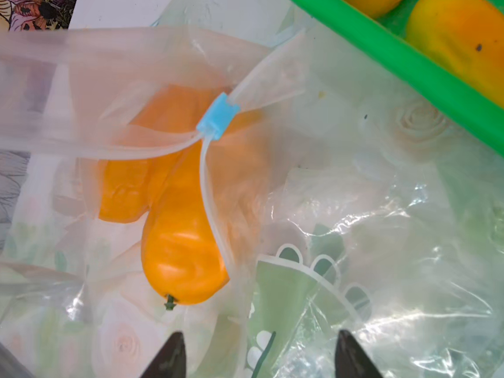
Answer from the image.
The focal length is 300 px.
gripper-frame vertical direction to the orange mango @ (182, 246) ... down
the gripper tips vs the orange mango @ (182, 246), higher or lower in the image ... lower
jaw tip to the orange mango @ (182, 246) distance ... 9.3 centimeters
